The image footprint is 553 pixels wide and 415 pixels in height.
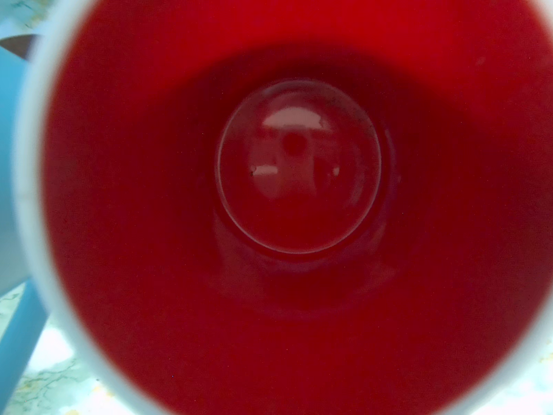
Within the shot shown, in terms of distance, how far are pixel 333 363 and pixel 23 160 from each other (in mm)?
73

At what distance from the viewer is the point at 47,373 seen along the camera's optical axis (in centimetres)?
14.9

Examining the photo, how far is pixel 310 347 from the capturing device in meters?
0.065

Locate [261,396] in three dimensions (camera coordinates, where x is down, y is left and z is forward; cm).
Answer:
(3.7, 0.3, 5.2)

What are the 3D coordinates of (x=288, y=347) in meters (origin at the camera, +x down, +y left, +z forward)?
(0.035, -0.004, 0.064)

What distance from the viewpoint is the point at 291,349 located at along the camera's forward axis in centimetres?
6.4

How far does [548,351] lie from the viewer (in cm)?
14.8

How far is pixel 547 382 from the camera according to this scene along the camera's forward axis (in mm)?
154

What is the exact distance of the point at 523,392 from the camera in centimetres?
15.6

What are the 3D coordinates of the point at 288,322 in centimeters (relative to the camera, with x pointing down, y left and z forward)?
(3.3, -0.4, 7.3)

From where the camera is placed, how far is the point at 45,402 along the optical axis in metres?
0.153

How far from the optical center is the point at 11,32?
0.104m

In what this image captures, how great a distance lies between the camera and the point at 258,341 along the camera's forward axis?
6.3 cm
